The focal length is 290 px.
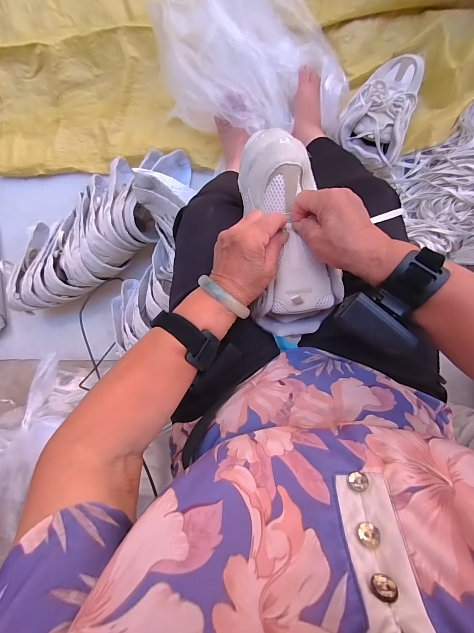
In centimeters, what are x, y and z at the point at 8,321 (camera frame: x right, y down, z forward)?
(-68.0, 1.4, 86.2)

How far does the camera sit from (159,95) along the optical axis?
0.708 m

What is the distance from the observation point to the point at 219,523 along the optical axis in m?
0.184

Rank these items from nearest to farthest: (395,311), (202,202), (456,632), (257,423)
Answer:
(456,632)
(395,311)
(257,423)
(202,202)

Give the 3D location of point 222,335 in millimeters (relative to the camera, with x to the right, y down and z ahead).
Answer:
(-15, 19, 299)

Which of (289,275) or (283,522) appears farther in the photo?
(289,275)

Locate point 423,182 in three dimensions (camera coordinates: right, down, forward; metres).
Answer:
(0.418, -0.299, 0.648)

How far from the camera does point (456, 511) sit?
0.171 m

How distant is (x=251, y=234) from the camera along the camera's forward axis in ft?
0.922

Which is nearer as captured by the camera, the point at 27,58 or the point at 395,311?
the point at 395,311

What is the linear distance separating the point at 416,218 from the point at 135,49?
0.758 m

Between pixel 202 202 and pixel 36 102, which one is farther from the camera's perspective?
pixel 36 102

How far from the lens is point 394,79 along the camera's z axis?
58.3 centimetres

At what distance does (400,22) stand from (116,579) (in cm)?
99.2

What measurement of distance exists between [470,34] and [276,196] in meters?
0.643

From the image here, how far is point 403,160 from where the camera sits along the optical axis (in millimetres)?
670

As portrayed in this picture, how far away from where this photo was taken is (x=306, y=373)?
0.340 m

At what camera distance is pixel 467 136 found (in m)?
0.631

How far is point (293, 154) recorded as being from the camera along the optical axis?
0.318 meters

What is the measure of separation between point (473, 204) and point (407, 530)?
28.50 inches

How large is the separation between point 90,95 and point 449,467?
3.177ft

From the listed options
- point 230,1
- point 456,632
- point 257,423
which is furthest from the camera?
point 230,1

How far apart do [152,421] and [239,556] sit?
12.9cm
